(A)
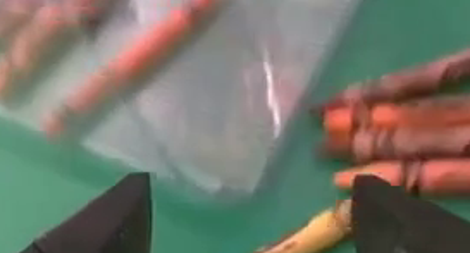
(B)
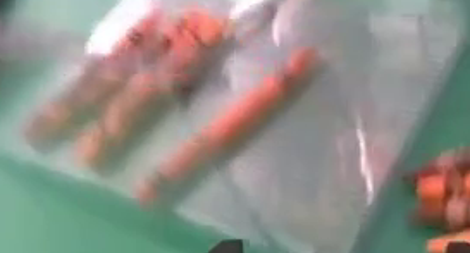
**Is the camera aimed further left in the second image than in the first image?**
Yes

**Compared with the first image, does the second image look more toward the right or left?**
Left

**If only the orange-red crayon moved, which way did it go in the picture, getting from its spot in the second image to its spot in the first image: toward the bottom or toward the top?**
Toward the top

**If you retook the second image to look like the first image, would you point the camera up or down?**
Down

